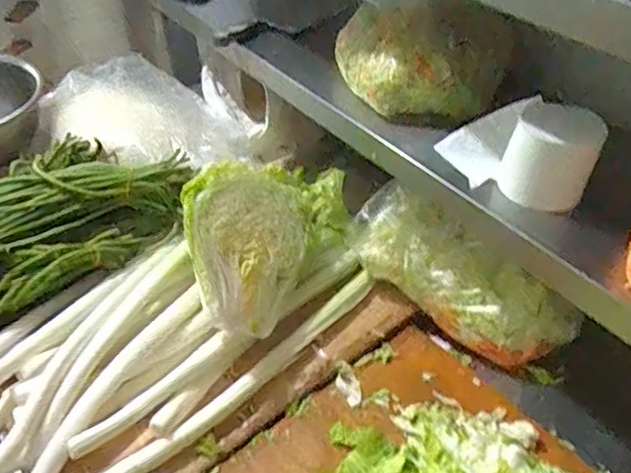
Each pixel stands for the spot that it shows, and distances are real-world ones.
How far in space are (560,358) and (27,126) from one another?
0.999m

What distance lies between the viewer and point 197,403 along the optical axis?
2.181 ft

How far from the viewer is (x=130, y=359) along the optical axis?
2.223ft

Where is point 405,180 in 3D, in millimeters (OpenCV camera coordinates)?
(127, -80, 791)

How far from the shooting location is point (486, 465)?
59.4 centimetres

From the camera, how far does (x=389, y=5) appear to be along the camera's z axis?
0.761 metres

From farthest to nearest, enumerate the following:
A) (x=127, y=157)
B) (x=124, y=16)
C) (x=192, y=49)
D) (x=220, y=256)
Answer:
(x=192, y=49) > (x=124, y=16) > (x=127, y=157) > (x=220, y=256)

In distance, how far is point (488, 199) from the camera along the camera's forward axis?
2.188 ft

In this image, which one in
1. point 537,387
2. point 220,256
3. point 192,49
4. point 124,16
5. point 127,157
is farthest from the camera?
point 192,49

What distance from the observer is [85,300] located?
2.365ft

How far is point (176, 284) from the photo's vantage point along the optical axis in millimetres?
763

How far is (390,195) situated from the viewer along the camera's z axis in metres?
0.800

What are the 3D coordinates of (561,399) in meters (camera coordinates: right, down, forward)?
(0.331, 0.220, 0.751)

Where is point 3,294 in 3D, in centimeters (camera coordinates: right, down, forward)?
(-39.9, 7.4, 71.5)

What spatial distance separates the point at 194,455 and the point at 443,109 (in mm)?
532

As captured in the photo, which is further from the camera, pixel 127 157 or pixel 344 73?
pixel 127 157

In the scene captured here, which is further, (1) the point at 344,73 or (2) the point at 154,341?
(1) the point at 344,73

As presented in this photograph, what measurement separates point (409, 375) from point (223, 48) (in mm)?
629

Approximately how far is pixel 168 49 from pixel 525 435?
4.330 ft

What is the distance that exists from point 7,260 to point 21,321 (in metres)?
0.081

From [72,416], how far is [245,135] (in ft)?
1.999

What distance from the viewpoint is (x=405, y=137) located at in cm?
74.9

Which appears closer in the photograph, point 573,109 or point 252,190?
point 573,109
